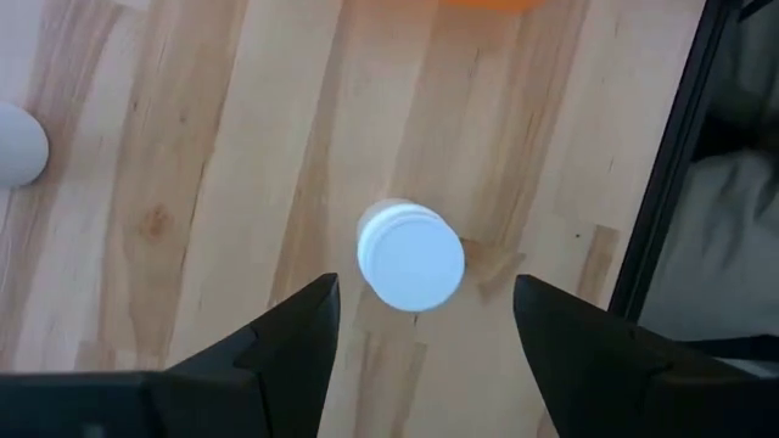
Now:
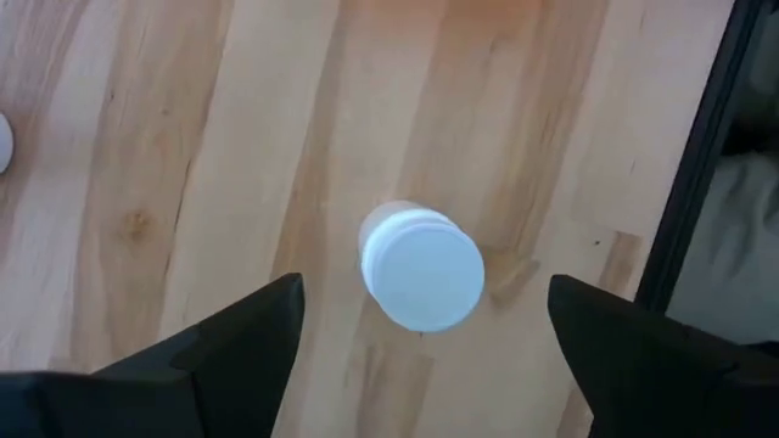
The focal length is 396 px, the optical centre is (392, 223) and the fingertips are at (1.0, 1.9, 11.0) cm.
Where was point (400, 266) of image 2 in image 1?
[391, 256]
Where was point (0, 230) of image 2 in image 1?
[38, 229]
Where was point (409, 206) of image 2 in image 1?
[401, 201]
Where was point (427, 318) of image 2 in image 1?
[414, 302]
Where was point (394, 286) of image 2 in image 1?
[387, 275]
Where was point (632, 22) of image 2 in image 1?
[608, 28]
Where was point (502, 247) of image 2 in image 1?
[489, 241]
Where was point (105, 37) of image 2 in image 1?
[129, 52]
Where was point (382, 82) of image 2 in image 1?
[378, 89]
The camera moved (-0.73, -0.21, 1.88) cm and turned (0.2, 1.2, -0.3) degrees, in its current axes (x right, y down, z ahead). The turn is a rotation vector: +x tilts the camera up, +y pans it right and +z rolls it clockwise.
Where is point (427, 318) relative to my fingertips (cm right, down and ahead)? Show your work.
In image 1: (414, 302)
Lens distortion: small
Without the rotation = (414, 302) rotated by (-0.2, -1.2, 0.3) degrees = (405, 303)
Disparity in x = 405 − 427 = -22 px
Pixels from centre = 405 − 392 = 13 px
Depth = (focal length × move right − pixels from centre × move ahead) ÷ disparity = (396 × (-0.73) − 13 × 1.88) ÷ (-22) = (-289.08 − 24.44) ÷ (-22) = -313.52 ÷ (-22) = 14.3 cm
Right of the camera = (x − centre x) × depth ÷ focal length = (427 − 392) × 14.3 ÷ 396 = 1.3 cm
Down from the camera = (y − centre y) × depth ÷ focal length = (318 − 223) × 14.3 ÷ 396 = 3.4 cm
From the fingertips = (right, down, depth) − fingertips = (1.3, 3.4, 14.3) − (1.0, 1.9, 11.0) = (0.3, 1.5, 3.3) cm
Would closing now pinch that exact spot? no
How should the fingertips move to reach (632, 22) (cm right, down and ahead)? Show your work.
In image 1: (608, 28)
Lens distortion: small
Without the rotation = (608, 28) rotated by (-0.2, -1.2, 0.3) degrees = (598, 33)
Disparity in x = 598 − 632 = -34 px
Pixels from centre = 598 − 392 = 206 px
Depth = (focal length × move right − pixels from centre × move ahead) ÷ disparity = (396 × (-0.73) − 206 × 1.88) ÷ (-34) = (-289.08 − 387.28) ÷ (-34) = -676.36 ÷ (-34) = 19.9 cm
Right of the camera ≈ 12.2 cm
Down from the camera ≈ -10.3 cm
From the fingertips = (right, down, depth) − fingertips = (12.2, -10.3, 19.9) − (1.0, 1.9, 11.0) = (11.2, -12.2, 8.9) cm
Would closing now pinch that exact spot? no
